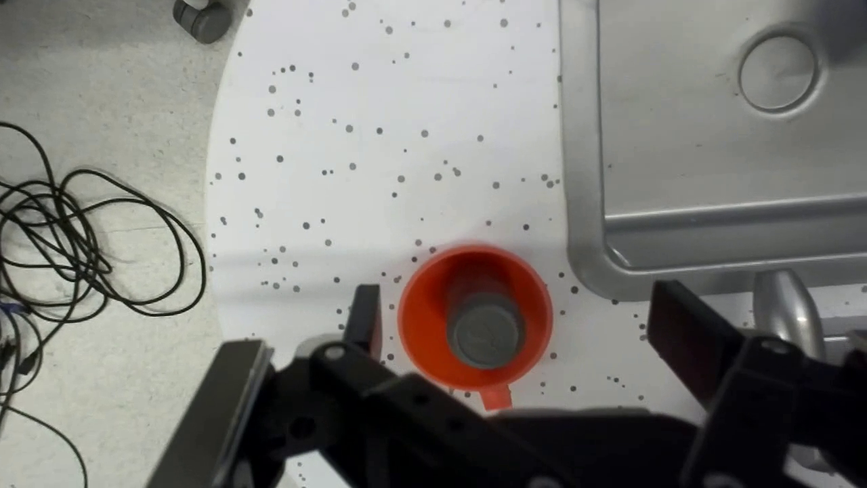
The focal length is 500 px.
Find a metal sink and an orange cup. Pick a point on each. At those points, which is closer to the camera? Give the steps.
Metal sink: pixel (582, 204), depth ≈ 21.3 cm
Orange cup: pixel (421, 332), depth ≈ 19.2 cm
Comparison: 19.2 < 21.3
Closer: orange cup
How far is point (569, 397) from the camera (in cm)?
23.8
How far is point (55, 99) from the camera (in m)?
0.782
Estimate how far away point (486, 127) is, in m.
0.211
